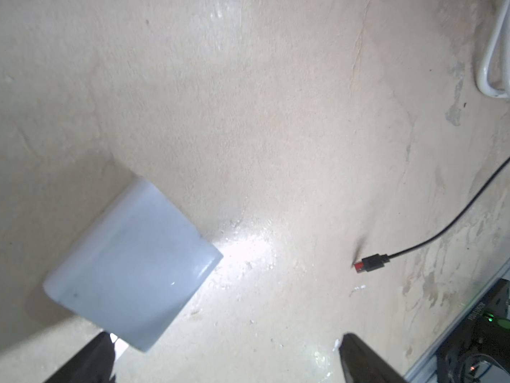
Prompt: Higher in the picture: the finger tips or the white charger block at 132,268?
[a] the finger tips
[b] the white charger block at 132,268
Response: [b] the white charger block at 132,268

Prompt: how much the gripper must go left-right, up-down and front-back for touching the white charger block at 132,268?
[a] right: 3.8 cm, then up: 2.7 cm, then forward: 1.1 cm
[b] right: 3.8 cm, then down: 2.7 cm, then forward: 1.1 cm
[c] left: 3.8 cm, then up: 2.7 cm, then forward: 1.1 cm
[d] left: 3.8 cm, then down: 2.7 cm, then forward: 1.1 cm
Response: [c] left: 3.8 cm, then up: 2.7 cm, then forward: 1.1 cm

